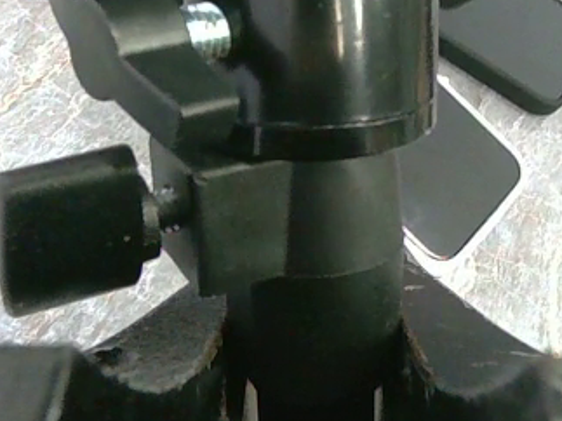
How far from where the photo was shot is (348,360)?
0.076 m

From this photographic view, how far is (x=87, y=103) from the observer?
25.0 centimetres

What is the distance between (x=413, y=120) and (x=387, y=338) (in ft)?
0.090

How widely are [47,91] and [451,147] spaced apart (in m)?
0.158

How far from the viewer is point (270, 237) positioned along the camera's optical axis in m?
0.074

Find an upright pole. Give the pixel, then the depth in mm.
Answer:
(308,246), 75 mm

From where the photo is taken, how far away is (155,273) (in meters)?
0.231

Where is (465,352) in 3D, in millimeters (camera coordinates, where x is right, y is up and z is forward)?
(21, -16, 78)

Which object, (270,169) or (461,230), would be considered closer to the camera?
(270,169)

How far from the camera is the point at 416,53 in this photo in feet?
0.235

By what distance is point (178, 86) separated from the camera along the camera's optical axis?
62mm

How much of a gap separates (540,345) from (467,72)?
0.127 m

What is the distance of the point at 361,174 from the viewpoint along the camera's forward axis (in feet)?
0.243

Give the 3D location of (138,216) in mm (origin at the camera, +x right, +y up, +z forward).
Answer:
(-15, -1, 72)

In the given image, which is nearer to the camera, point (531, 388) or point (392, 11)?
point (531, 388)

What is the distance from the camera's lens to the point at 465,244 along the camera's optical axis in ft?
0.868

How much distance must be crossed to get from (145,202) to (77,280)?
0.42 inches

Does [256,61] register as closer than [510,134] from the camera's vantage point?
Yes
